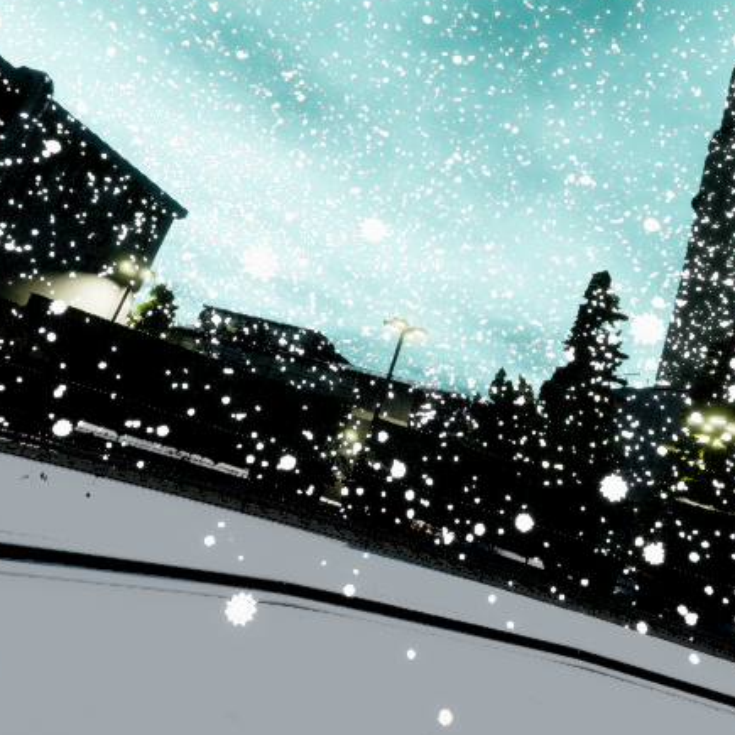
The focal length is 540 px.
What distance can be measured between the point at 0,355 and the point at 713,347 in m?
32.9

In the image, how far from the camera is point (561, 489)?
23.5 metres

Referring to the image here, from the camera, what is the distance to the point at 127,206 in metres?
37.9

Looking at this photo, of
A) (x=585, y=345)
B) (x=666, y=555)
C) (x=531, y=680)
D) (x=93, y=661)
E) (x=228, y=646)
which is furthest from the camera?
(x=585, y=345)

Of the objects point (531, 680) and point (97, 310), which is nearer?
point (531, 680)

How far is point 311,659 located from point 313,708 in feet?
4.45

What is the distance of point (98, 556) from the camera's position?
323 inches

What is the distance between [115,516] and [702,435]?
28098mm

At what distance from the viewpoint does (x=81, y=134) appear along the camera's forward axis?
32.9 meters

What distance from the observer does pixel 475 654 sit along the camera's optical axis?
31.9 feet

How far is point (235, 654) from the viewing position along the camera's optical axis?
22.2ft

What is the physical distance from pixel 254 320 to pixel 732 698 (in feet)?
121

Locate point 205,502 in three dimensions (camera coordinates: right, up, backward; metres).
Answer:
(-4.60, -3.90, -17.00)

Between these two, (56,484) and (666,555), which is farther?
(666,555)

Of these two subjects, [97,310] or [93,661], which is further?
[97,310]

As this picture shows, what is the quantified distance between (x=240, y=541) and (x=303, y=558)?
135 cm

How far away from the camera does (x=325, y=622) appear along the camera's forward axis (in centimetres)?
902

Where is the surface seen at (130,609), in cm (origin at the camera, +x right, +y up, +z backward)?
(-281, -291, -728)

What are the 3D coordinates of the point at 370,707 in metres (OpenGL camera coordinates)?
(0.10, -3.76, -6.38)

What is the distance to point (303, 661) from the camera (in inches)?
281

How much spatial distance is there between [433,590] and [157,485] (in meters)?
8.76

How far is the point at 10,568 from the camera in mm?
7289

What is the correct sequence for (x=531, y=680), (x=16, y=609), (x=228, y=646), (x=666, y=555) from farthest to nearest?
(x=666, y=555) → (x=531, y=680) → (x=228, y=646) → (x=16, y=609)
